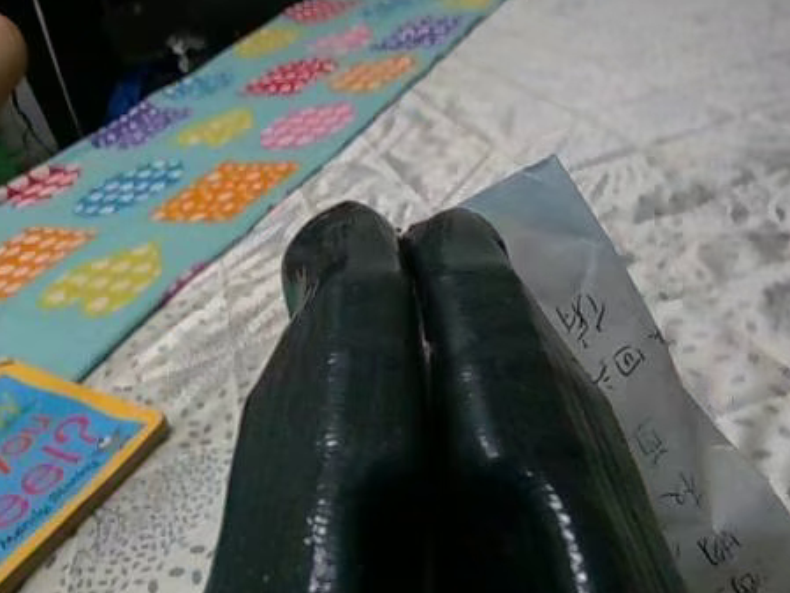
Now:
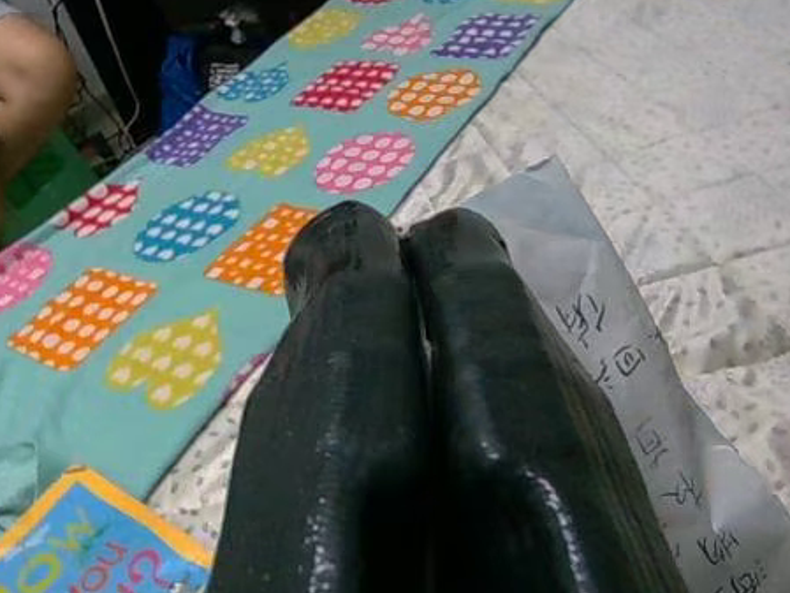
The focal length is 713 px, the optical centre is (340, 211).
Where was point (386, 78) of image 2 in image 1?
[328, 68]
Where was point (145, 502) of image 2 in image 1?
[77, 383]
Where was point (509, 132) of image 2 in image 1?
[445, 92]
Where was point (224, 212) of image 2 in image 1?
[167, 174]
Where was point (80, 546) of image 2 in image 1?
[2, 422]
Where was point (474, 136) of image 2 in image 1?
[412, 98]
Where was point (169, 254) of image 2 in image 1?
[111, 209]
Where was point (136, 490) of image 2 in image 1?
[67, 375]
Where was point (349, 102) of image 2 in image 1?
[292, 88]
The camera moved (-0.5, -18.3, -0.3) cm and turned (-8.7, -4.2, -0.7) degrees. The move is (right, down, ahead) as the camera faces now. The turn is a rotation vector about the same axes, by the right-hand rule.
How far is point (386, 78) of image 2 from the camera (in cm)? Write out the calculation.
In image 1: (328, 68)
Lens distortion: small
Corrected for the turn = (328, 68) rotated by (8.7, 4.2, 0.7) degrees = (384, -49)
Parallax in y = -49 − 78 = -127 px
Pixels from centre = -49 − 211 = -260 px
Depth = (focal length × move down − pixels from centre × move ahead) / parallax = (713 × (-18.3) − (-260) × (-0.3)) / (-127) = (-13047.9 − 78) / (-127) = -13125.9 / (-127) = 103.4 cm
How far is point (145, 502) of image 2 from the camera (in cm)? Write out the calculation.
In image 1: (77, 383)
Lens distortion: small
Corrected for the turn = (77, 383) rotated by (8.7, 4.2, 0.7) degrees = (139, 266)
Parallax in y = 266 − 502 = -236 px
Pixels from centre = 266 − 211 = 55 px
Depth = (focal length × move down − pixels from centre × move ahead) / parallax = (713 × (-18.3) − 55 × (-0.3)) / (-236) = (-13047.9 − (-16.5)) / (-236) = -13031.4 / (-236) = 55.2 cm
